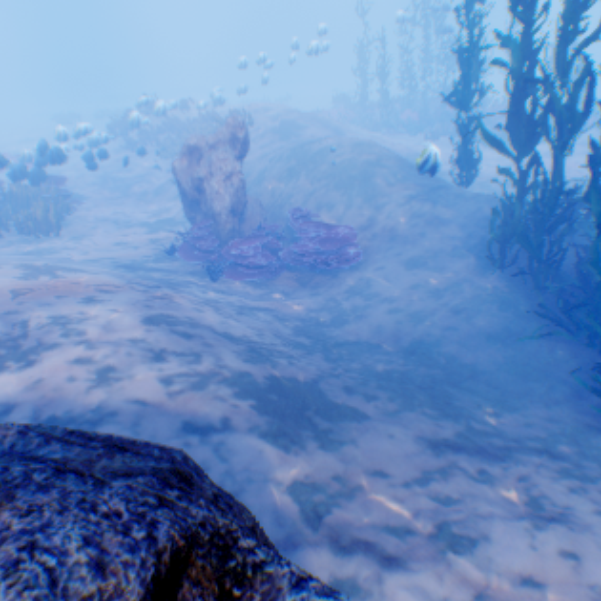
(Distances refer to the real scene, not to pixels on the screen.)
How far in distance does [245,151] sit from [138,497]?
12742 millimetres

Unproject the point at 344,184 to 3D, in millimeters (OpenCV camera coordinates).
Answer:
(971, -2656, 13845)

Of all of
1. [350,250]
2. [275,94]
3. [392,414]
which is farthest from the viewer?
[275,94]

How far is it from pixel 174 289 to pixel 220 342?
296 cm

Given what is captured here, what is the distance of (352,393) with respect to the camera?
6.78 m

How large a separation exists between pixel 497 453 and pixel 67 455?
16.4 feet

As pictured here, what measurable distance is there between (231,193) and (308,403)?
767 centimetres

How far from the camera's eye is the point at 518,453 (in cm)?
597

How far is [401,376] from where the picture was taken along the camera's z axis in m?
8.05

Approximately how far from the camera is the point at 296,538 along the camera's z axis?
4388mm

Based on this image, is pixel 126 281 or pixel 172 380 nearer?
pixel 172 380

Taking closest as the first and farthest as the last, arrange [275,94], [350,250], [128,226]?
[350,250] → [128,226] → [275,94]

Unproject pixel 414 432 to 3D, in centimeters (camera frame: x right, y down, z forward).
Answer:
(111, 128, 606)

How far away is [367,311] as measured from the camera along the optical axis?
10.2 m

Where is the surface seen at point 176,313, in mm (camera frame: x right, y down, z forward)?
(-1612, 164, 7818)

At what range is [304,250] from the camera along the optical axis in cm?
1202

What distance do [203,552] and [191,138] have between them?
1300 cm

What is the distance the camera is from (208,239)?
1332 cm

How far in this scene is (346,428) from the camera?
5.77m

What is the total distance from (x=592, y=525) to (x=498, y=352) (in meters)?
4.14

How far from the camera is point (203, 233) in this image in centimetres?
1310

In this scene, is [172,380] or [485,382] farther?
[485,382]
